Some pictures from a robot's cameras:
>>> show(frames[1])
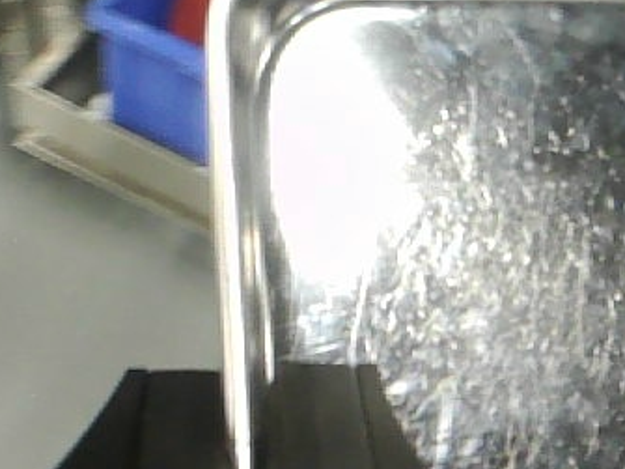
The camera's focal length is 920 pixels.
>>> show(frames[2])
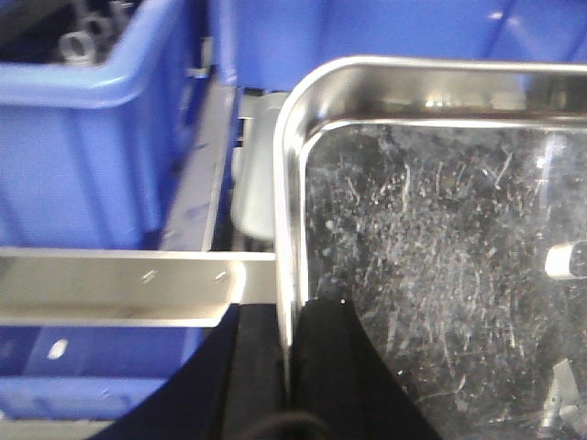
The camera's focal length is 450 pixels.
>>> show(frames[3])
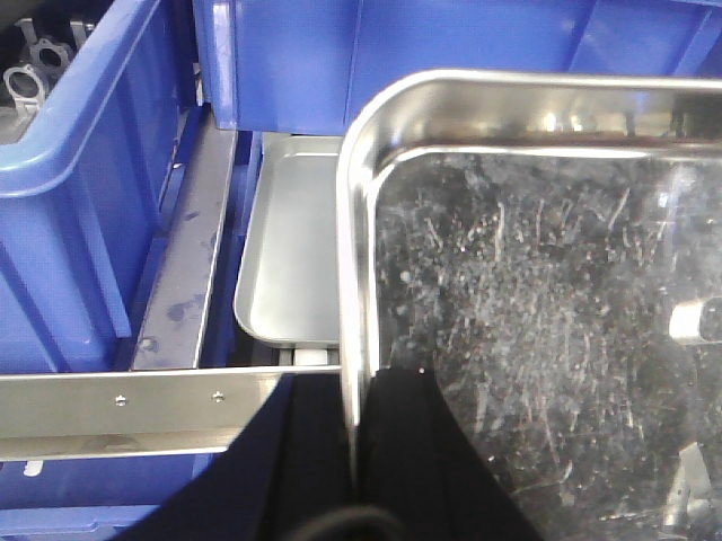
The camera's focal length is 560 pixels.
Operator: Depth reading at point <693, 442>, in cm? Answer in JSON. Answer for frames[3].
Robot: {"estimate_cm": 17}
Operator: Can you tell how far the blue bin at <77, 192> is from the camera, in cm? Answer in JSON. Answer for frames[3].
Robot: {"estimate_cm": 27}
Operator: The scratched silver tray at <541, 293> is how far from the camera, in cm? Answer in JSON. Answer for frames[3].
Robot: {"estimate_cm": 15}
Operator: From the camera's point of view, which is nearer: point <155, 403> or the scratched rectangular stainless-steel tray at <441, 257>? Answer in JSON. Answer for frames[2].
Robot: {"estimate": "point <155, 403>"}
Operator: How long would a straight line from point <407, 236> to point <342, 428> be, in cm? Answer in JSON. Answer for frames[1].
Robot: {"estimate_cm": 5}
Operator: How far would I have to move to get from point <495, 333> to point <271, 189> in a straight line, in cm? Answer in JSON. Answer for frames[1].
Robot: {"estimate_cm": 4}
